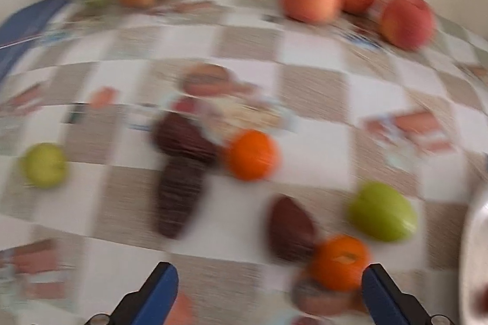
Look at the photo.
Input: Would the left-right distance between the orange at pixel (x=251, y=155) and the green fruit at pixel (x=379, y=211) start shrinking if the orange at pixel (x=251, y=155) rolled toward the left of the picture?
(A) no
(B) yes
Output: A
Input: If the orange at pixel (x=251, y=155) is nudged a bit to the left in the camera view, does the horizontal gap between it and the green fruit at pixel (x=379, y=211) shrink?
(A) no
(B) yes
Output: A
